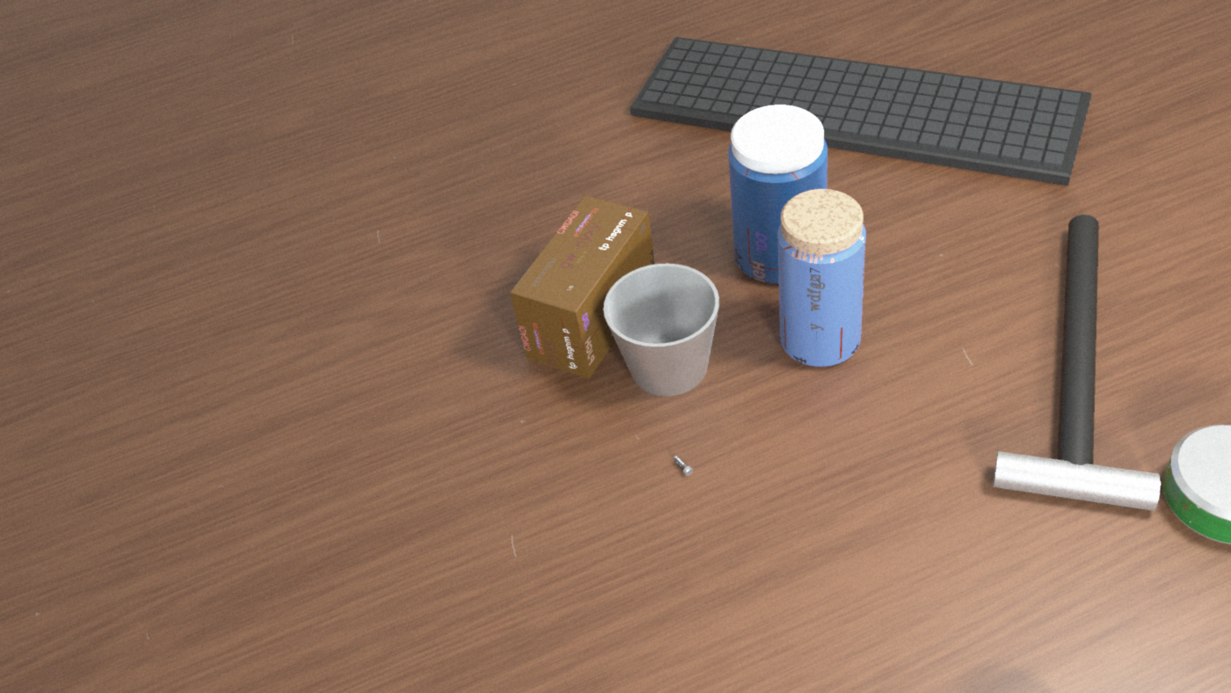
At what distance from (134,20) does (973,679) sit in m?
1.260

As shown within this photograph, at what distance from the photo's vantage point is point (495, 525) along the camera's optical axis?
924 millimetres

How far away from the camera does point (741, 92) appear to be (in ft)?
4.045

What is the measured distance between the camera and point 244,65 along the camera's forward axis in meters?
1.404

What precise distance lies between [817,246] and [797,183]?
100 millimetres

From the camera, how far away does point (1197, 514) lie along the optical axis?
834 mm

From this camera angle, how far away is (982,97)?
117.9 centimetres

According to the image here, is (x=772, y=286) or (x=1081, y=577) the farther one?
(x=772, y=286)

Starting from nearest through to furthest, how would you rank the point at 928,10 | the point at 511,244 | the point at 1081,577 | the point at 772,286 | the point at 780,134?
the point at 1081,577
the point at 780,134
the point at 772,286
the point at 511,244
the point at 928,10

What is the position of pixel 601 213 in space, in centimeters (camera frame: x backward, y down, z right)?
(-103.0, -11.4, -1.2)

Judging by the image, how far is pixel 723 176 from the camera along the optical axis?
3.840 ft

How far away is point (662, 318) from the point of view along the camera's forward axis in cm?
101.7

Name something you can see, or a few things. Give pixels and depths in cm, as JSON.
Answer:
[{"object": "jar", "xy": [770, 177], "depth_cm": 97.3}]

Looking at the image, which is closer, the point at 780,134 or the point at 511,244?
the point at 780,134

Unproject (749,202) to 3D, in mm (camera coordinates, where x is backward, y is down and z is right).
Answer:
(-999, -119, 111)

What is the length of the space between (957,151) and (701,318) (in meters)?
0.327

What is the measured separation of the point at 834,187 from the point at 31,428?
75.3 centimetres

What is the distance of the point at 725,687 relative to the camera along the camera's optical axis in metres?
0.813
